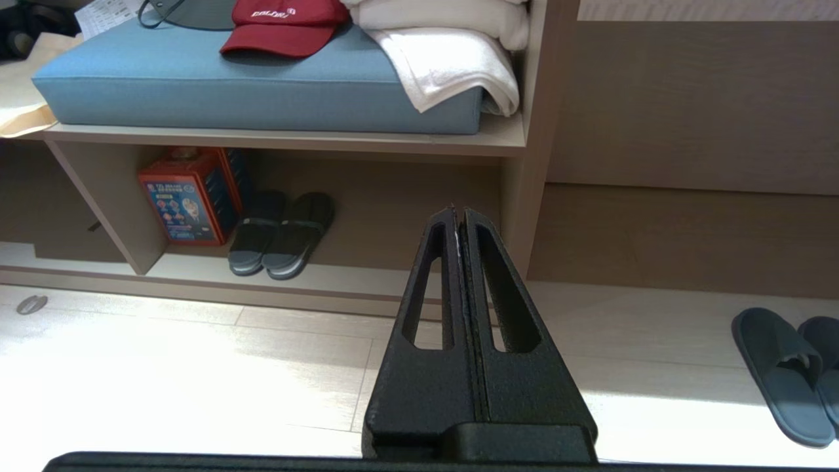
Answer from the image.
Before the grasp: does the slipper seen at 301,231 fit within a 1.6 in grip aperture? Reply YES or NO. -> NO
Camera distance of the slipper seen at 301,231 (inches)? -> approximately 38.5 in
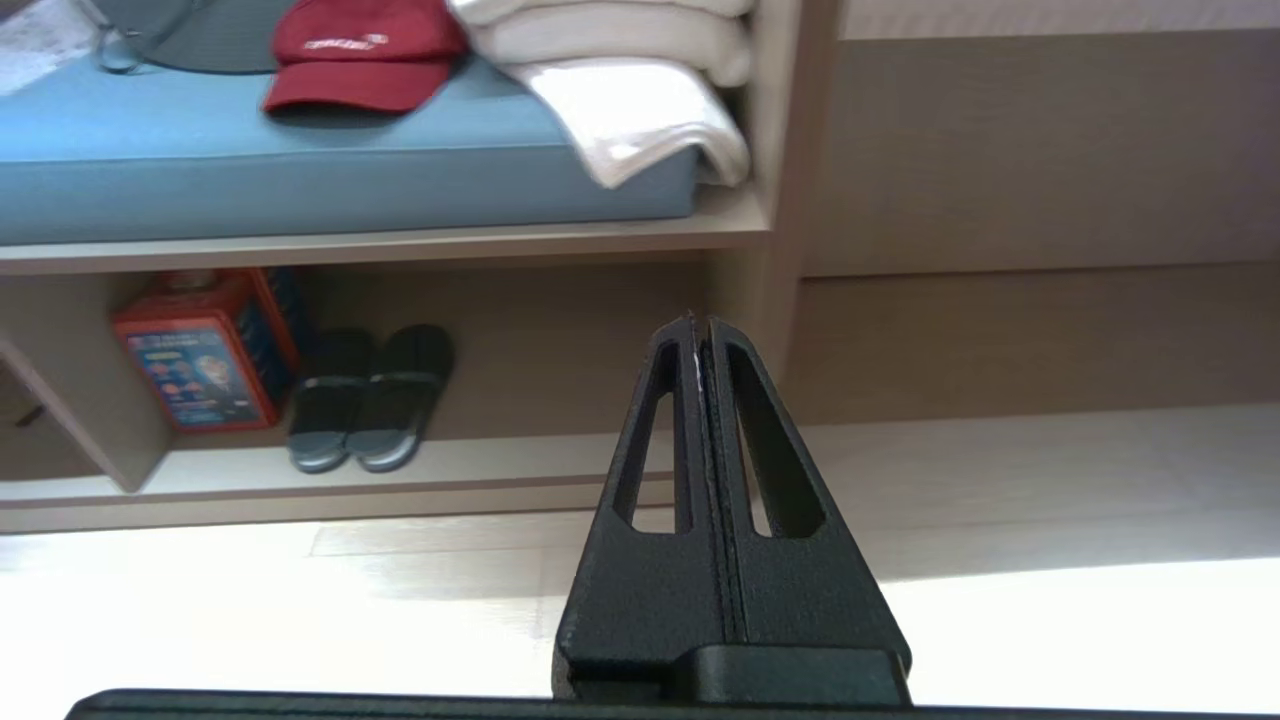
Camera distance of the slipper seen at 415,356 (inches)? -> approximately 38.3 in
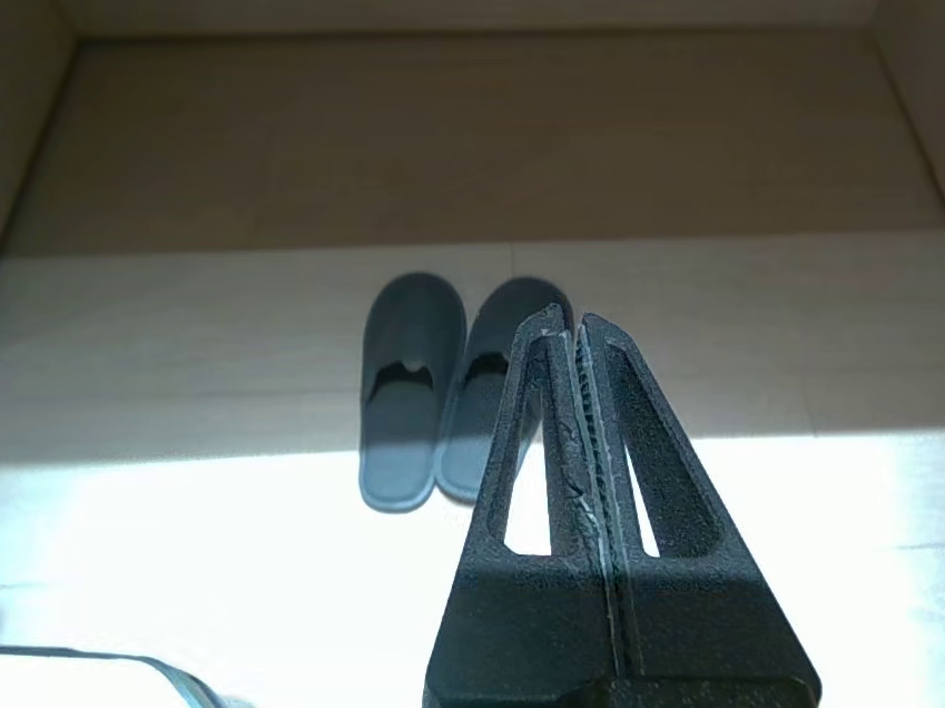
Camera distance of the slipper seen at 416,311 (inches)? -> approximately 30.4 in
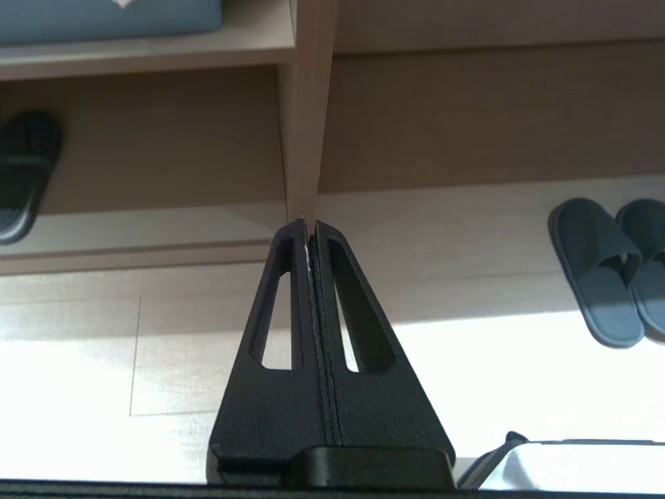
Camera distance of the slipper seen at 598,254 (inches)? -> approximately 29.0 in
